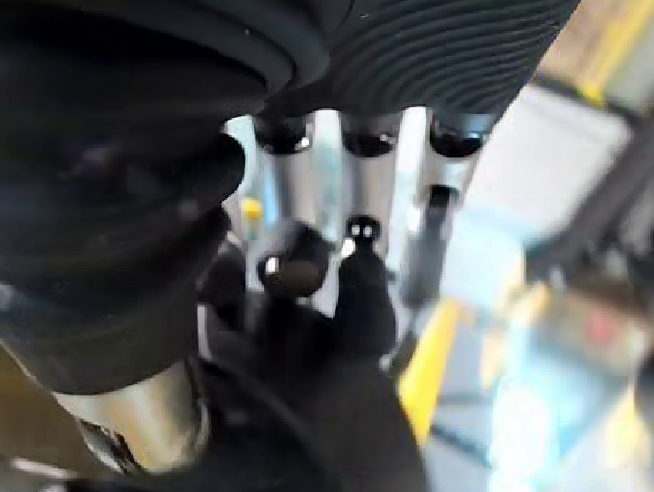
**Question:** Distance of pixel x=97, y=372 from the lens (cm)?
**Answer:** 7 cm.

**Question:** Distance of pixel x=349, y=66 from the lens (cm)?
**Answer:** 9 cm.

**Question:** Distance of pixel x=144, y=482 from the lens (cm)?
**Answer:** 11 cm.

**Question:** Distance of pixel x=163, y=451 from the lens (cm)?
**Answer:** 8 cm.

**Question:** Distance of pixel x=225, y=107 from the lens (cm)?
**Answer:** 6 cm.

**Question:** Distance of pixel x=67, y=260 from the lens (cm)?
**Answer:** 6 cm.

